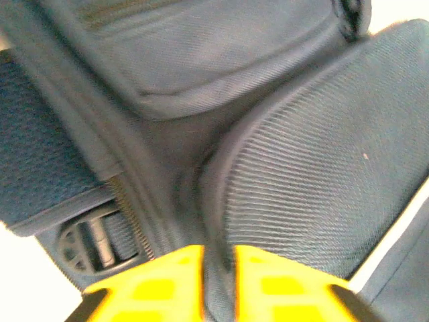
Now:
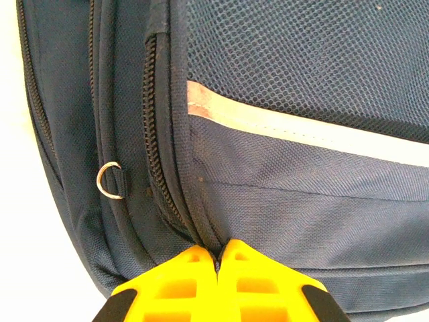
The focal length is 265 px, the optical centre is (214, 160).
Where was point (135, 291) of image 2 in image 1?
on the gripper
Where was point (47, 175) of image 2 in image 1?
out of view
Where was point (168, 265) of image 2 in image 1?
on the gripper
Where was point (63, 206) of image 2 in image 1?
out of view
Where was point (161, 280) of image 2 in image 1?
on the gripper
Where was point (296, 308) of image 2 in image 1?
on the gripper
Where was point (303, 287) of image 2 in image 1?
on the gripper
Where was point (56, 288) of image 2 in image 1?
out of view
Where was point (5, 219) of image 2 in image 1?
out of view
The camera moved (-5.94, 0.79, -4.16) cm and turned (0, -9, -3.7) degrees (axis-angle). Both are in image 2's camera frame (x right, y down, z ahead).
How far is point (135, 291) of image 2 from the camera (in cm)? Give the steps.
In image 1: it moves with the camera, so can't triangulate
Estimated depth ≈ 6.2 cm
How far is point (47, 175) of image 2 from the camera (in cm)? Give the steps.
In image 1: out of view, so can't triangulate
Estimated depth ≈ 14.2 cm
